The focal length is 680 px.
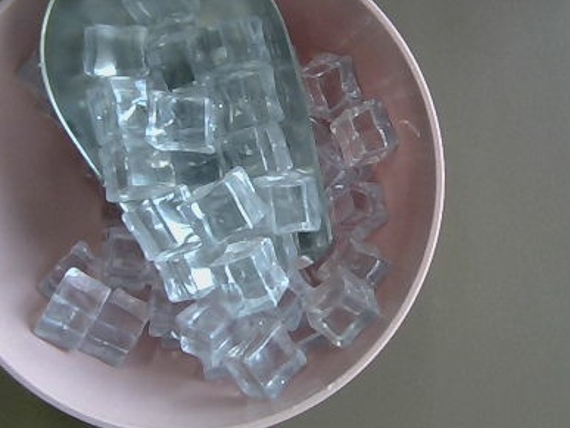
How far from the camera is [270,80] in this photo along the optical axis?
0.890 ft

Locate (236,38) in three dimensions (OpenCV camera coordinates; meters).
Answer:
(-0.019, -0.070, 0.272)

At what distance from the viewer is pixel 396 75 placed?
0.894 feet

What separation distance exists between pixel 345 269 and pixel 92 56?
13.4 cm

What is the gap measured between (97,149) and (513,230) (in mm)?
210

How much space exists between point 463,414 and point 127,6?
254 millimetres

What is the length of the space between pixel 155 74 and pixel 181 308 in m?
0.099

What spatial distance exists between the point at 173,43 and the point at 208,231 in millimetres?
78

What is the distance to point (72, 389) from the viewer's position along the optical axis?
0.274 meters

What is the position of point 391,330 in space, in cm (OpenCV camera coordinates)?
(4.0, 4.4, 25.5)

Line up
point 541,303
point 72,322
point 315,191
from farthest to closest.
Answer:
point 541,303 > point 72,322 > point 315,191

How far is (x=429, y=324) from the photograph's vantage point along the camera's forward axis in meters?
0.352

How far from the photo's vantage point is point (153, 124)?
0.891ft

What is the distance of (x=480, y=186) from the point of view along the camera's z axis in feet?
1.156

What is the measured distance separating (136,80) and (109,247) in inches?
3.14

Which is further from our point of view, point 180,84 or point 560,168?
point 560,168

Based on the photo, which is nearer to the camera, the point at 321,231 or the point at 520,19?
the point at 321,231

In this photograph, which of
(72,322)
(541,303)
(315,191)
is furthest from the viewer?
(541,303)

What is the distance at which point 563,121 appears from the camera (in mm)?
351

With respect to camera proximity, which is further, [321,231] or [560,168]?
[560,168]

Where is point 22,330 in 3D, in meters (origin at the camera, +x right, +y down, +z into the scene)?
(-0.107, 0.048, 0.286)

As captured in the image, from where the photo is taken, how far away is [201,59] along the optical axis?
0.903 feet

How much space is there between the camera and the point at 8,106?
29.7 centimetres
